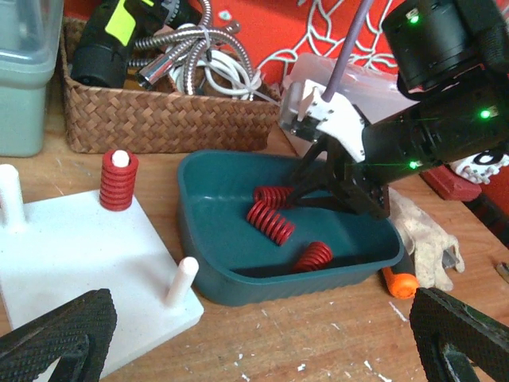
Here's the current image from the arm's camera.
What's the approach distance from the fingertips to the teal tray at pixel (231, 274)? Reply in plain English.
The axial distance from the jaws to the teal tray at pixel (231, 274) is 0.112 meters.

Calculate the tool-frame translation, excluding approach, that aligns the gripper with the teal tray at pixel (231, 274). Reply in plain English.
Aligning the claw with the teal tray at pixel (231, 274) in the gripper frame takes 0.024 meters left and 0.083 meters down.

